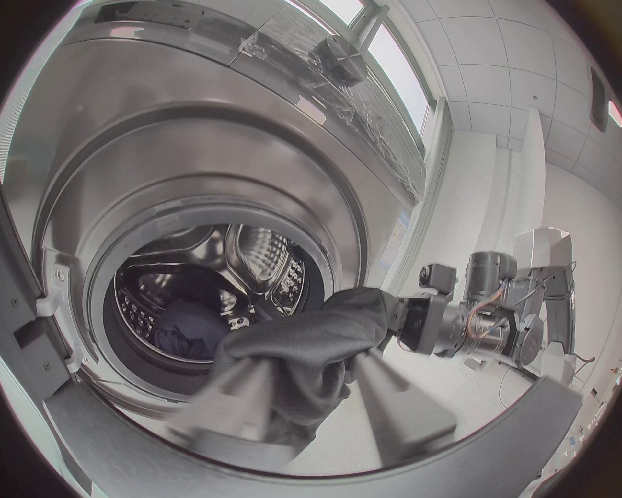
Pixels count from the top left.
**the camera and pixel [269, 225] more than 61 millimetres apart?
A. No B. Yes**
B

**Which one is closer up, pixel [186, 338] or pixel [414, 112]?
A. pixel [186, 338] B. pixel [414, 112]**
A

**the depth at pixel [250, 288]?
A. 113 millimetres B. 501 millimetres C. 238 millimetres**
B

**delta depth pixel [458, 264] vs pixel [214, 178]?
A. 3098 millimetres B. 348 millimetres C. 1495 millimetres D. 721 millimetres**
C

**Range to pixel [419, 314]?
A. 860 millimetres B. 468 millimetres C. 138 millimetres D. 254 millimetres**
C

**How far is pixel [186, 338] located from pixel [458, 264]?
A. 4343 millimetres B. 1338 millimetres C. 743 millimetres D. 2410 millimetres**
D

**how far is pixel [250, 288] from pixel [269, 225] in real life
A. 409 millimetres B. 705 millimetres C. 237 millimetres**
A

